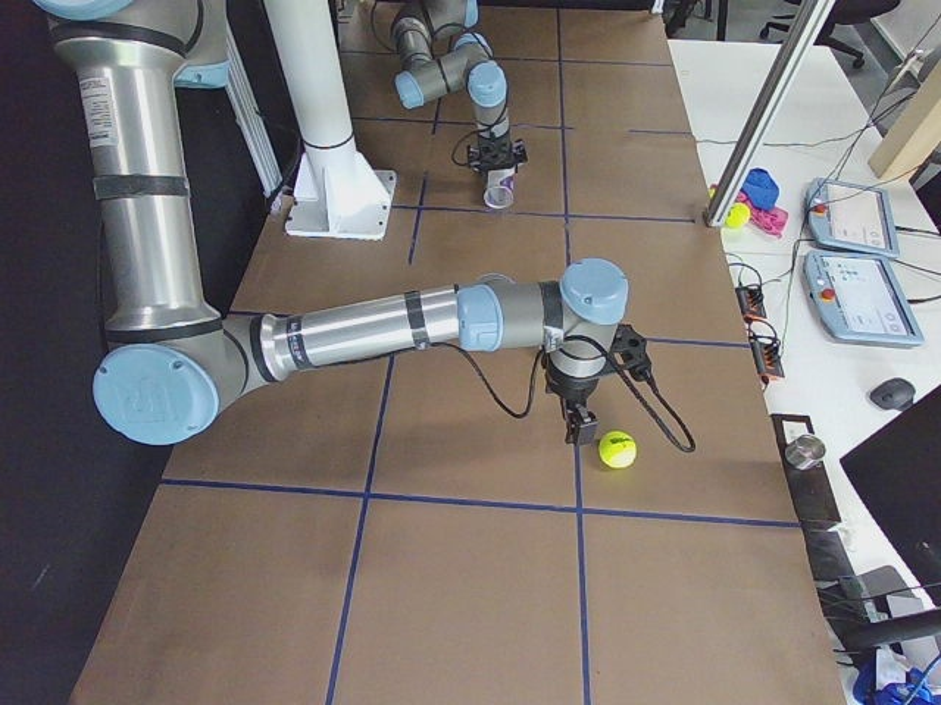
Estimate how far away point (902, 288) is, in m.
1.427
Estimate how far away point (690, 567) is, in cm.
94.9
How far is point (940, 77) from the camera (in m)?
1.503
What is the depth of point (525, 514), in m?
1.001
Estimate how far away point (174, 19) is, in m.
0.548
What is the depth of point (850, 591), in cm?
101.0
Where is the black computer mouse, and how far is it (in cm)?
(896, 394), 122.9 cm
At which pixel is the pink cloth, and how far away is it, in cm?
(775, 219), 158.0 cm
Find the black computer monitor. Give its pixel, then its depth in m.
(896, 472), 0.891 m
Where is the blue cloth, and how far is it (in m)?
(760, 188), 1.647 m
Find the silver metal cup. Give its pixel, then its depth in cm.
(806, 451), 108.3 cm
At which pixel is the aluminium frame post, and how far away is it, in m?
(759, 131), 1.201 m
